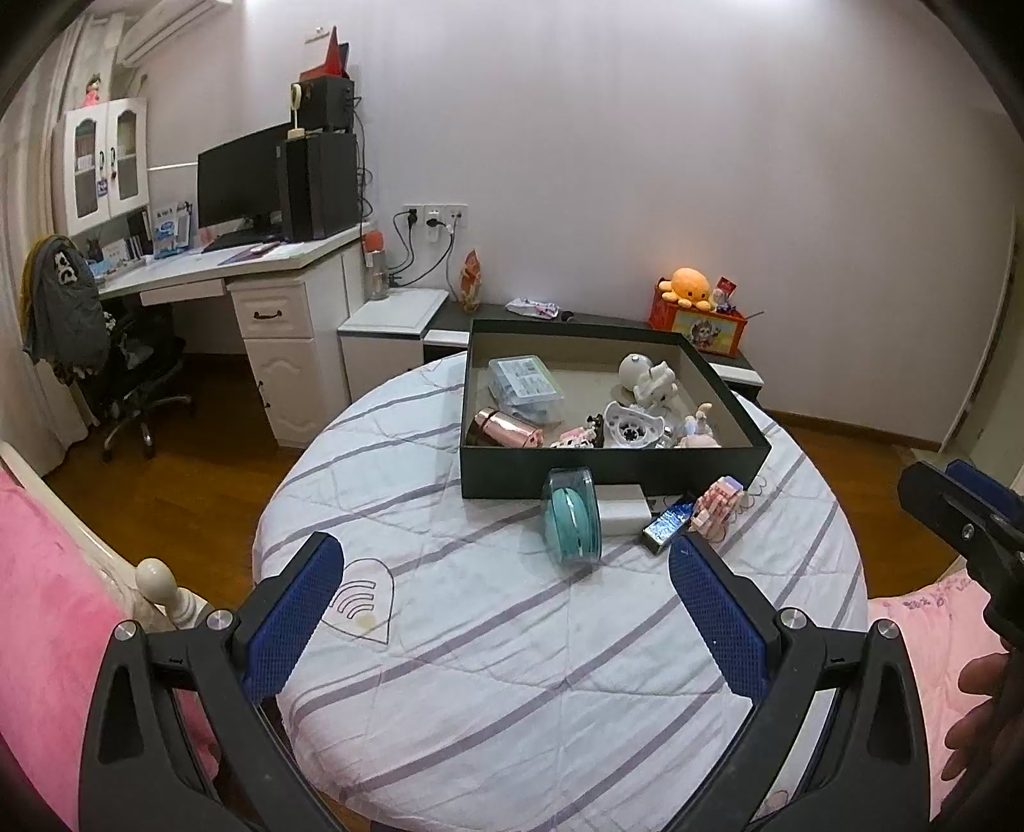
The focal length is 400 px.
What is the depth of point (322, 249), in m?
1.021
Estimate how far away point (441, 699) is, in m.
0.184
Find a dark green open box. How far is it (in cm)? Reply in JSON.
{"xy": [615, 471], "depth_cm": 30.2}
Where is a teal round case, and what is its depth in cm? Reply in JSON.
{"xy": [571, 525], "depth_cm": 25.7}
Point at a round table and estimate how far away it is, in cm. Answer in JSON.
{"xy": [512, 672], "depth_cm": 20.1}
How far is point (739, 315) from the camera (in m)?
1.228
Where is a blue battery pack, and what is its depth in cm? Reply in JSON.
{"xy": [666, 528], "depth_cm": 28.2}
